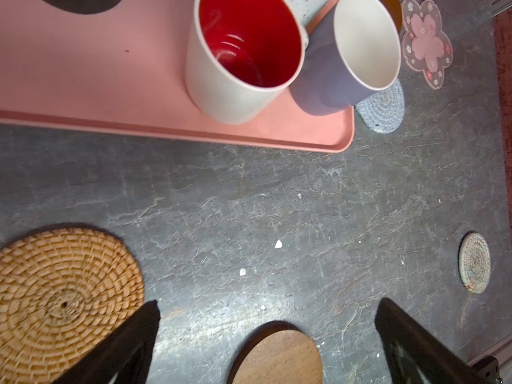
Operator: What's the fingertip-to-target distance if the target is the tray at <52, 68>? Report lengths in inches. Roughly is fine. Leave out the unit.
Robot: 9
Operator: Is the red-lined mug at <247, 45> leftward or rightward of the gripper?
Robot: left
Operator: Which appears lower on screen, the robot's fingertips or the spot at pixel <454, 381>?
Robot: the spot at pixel <454, 381>
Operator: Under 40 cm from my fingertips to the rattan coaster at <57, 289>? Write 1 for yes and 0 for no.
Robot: 1
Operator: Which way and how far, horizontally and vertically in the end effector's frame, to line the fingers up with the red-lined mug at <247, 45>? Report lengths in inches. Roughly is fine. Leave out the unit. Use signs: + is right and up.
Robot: -1, 4
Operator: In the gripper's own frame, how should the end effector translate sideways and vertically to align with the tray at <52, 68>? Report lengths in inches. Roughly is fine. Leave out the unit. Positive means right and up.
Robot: -7, 3
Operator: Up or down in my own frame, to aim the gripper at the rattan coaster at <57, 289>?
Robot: down
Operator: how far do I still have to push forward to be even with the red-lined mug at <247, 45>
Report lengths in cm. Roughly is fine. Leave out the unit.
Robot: 20
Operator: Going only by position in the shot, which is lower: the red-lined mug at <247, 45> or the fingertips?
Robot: the fingertips
